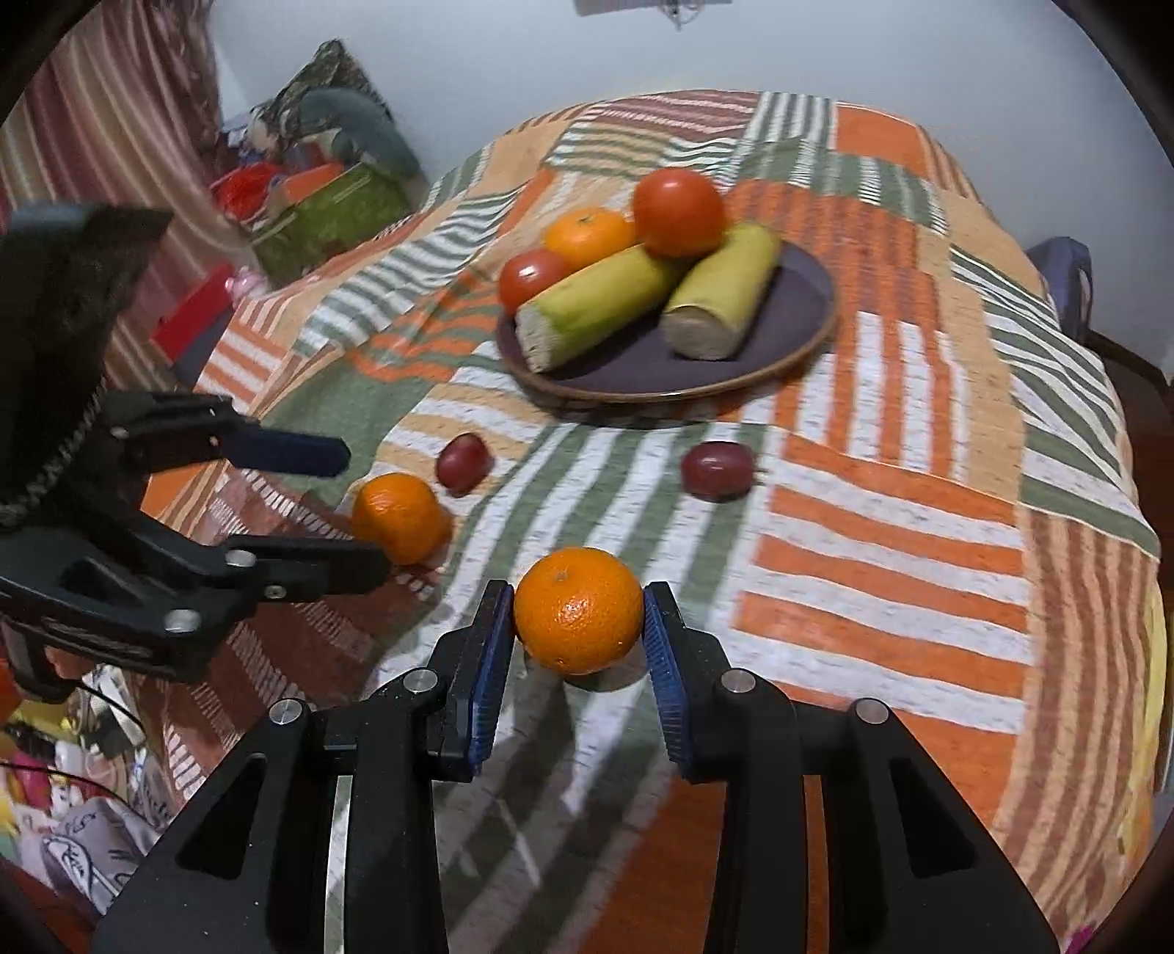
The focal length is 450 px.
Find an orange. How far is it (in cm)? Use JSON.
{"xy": [577, 604], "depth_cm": 10.3}
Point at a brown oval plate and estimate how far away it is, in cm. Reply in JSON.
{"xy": [633, 365], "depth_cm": 21.7}
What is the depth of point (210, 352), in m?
0.749
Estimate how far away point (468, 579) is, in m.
0.166
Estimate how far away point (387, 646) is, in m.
0.149
